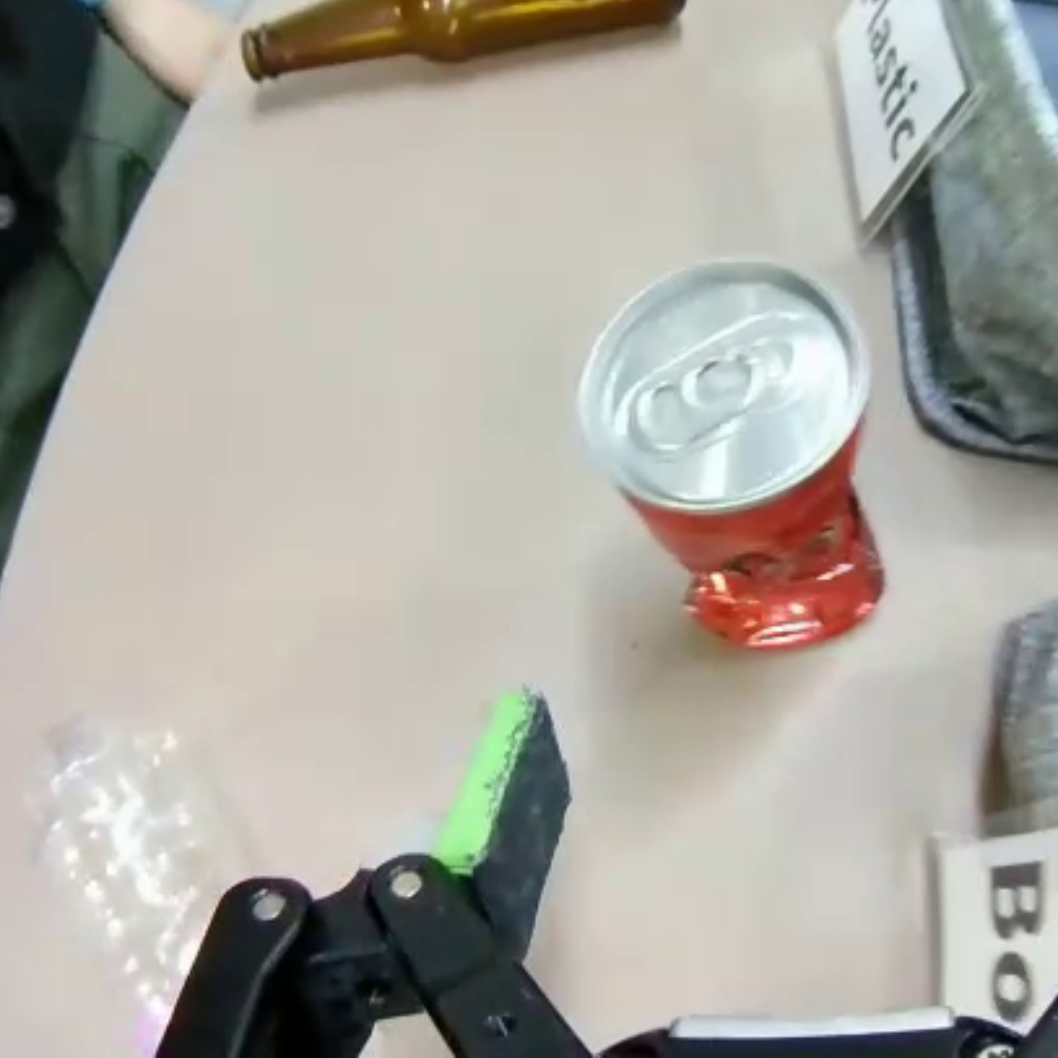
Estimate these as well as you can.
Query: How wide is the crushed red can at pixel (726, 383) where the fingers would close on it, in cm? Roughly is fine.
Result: Roughly 4 centimetres.
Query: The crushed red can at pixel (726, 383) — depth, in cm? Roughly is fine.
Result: Around 16 centimetres.
